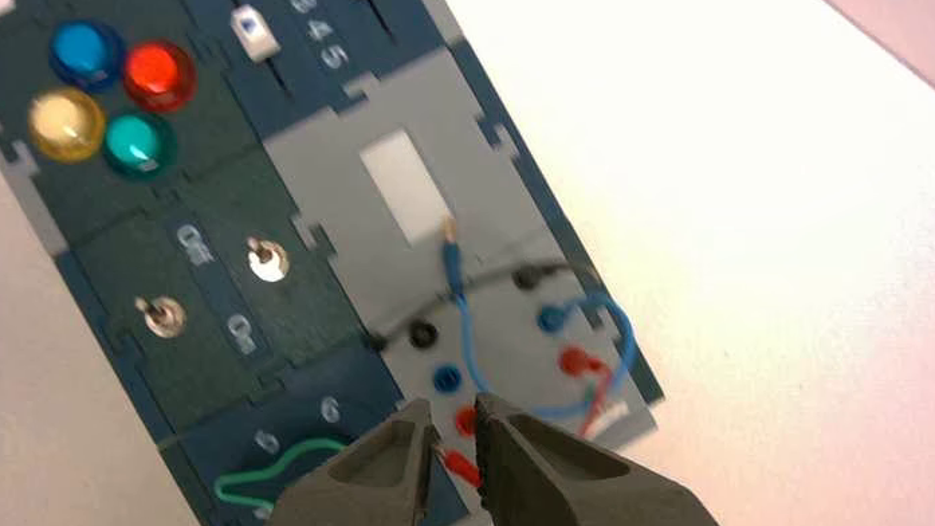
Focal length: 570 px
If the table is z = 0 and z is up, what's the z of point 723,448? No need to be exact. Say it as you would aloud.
zero centimetres
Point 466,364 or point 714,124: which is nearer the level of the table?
point 714,124
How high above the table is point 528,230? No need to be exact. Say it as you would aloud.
nine centimetres
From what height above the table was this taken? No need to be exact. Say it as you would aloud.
thirty-five centimetres
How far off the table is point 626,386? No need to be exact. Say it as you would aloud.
nine centimetres
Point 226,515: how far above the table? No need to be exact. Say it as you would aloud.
nine centimetres
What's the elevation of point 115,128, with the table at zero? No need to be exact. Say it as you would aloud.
ten centimetres
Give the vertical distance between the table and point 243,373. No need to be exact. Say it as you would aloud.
nine centimetres
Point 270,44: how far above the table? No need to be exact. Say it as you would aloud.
nine centimetres
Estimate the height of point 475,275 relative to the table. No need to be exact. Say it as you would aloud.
nine centimetres
